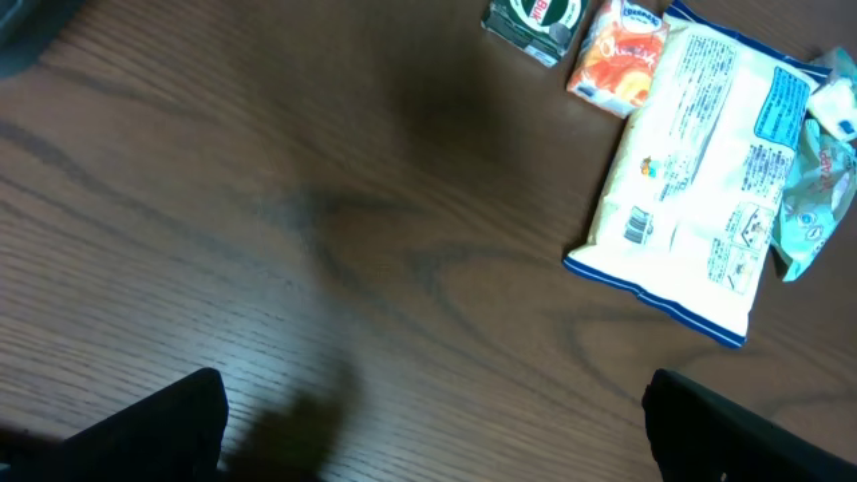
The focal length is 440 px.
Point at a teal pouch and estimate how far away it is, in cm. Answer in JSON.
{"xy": [820, 189], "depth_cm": 33.3}
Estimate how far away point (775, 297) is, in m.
0.36
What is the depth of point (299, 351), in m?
0.27
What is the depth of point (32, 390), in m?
0.24
